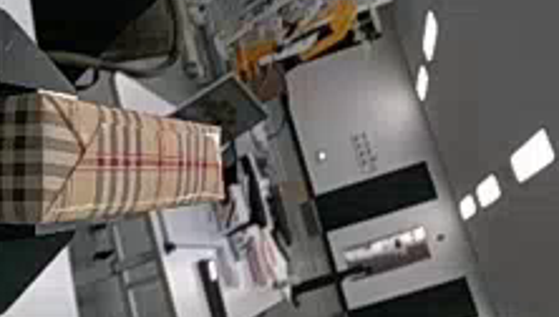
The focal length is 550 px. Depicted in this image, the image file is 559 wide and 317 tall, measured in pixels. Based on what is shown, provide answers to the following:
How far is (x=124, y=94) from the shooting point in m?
1.166

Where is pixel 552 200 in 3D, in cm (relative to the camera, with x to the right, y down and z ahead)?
(249.3, 37.9, 489.9)

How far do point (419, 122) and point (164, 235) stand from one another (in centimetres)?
921.6

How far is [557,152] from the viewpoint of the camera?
4428 millimetres

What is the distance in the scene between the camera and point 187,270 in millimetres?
1172

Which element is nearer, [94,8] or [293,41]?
[94,8]

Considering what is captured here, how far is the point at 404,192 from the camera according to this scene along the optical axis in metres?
9.790

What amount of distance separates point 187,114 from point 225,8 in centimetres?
439.1

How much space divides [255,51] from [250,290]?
527.6 cm

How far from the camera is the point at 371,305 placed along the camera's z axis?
9534 millimetres

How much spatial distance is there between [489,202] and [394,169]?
2667mm

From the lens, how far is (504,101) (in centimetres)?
542.1

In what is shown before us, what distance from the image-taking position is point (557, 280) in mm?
5416

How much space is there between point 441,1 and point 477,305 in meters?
5.392

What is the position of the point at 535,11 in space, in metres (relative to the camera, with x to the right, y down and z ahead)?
(1.929, -1.114, 4.052)

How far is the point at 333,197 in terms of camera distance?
9.938 meters

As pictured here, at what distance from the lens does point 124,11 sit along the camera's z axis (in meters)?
1.356

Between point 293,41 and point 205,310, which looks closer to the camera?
point 205,310

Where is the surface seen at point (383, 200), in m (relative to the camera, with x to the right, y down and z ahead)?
(1.888, 0.749, 9.826)

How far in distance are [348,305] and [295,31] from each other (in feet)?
17.544
